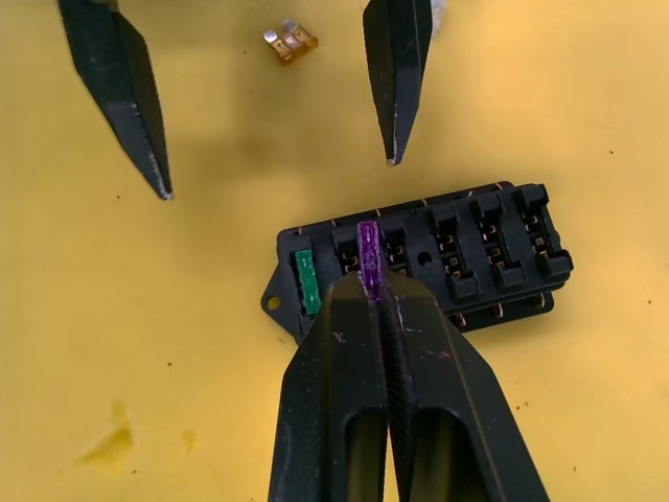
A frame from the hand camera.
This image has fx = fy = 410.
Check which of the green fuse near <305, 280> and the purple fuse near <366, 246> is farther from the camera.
That would be the green fuse.
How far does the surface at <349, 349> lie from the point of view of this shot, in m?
0.065 m from the camera.
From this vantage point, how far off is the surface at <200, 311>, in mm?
Depth: 149 mm.
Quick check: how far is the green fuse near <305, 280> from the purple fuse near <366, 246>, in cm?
Around 3.9 cm.
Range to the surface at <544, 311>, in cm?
Close to 14.1 cm.
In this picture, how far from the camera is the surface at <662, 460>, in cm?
Looks like 14.2 cm.
